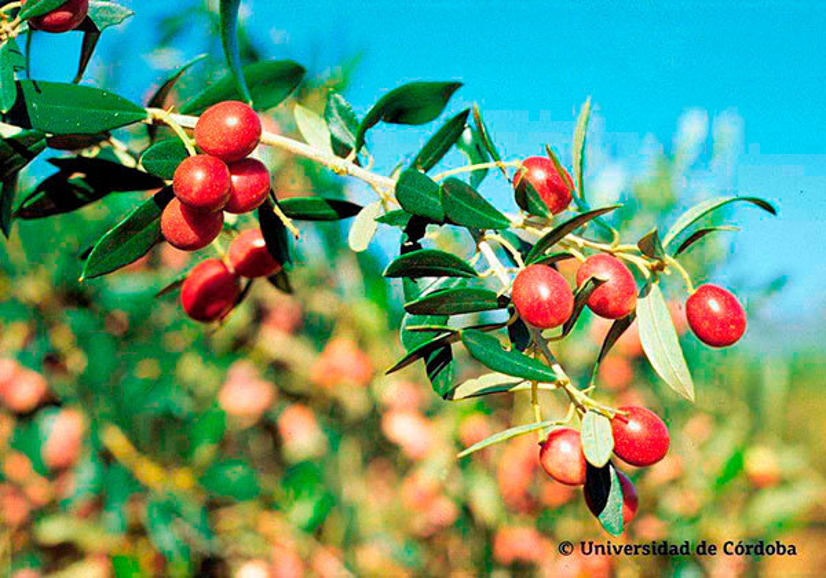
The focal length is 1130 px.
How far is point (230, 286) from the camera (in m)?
0.46
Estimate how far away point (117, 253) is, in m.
0.37
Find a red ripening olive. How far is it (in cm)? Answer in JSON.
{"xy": [229, 131], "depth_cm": 35.5}
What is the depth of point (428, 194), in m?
0.37
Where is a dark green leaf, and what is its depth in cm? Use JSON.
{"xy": [76, 108], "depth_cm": 36.6}
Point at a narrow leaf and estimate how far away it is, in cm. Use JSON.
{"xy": [662, 343], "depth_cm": 36.4}
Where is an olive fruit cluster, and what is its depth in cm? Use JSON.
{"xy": [216, 176], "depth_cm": 34.7}
